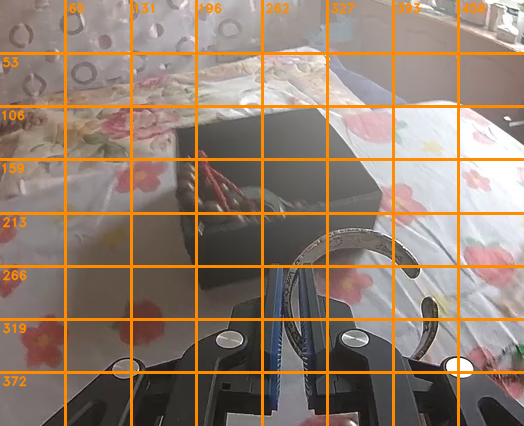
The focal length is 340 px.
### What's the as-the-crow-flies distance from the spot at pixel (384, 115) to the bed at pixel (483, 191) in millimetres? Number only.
166

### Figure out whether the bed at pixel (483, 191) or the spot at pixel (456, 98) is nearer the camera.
bed at pixel (483, 191)

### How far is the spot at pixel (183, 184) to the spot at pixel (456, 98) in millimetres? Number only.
1516

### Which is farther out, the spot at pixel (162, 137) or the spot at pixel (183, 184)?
spot at pixel (162, 137)

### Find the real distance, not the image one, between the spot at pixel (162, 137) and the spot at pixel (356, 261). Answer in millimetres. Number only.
792

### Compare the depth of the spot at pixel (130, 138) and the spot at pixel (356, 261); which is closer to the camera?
spot at pixel (356, 261)

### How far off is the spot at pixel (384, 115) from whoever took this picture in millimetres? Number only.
395

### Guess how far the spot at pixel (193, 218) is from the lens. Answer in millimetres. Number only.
194

